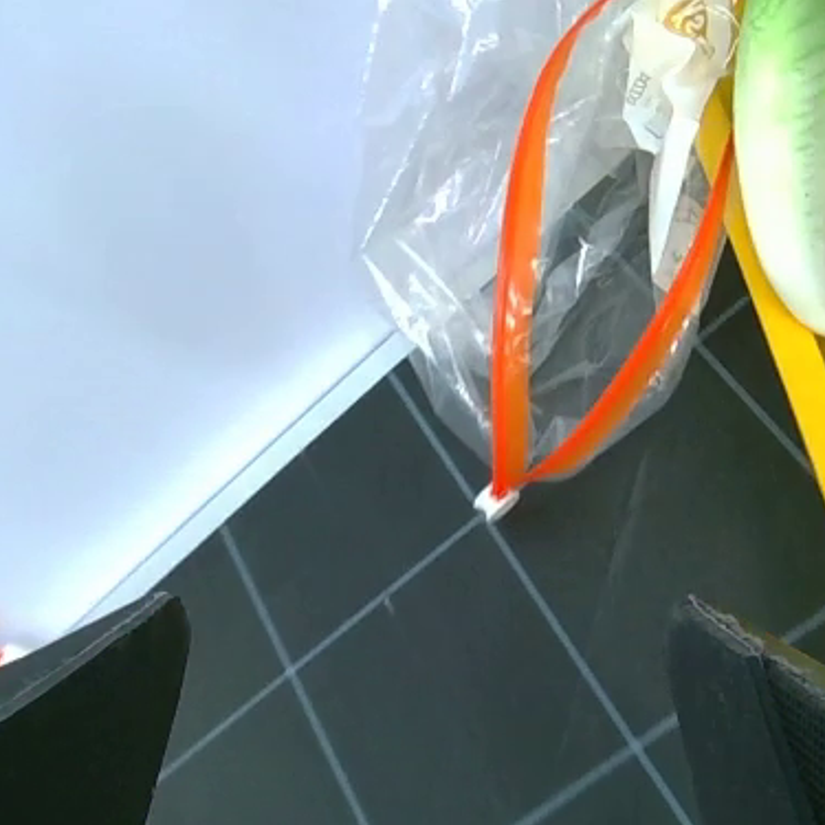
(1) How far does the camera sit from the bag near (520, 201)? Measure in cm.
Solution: Around 28.2 centimeters.
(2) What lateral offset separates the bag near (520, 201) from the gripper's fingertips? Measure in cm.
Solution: It's 2.9 centimeters to the right.
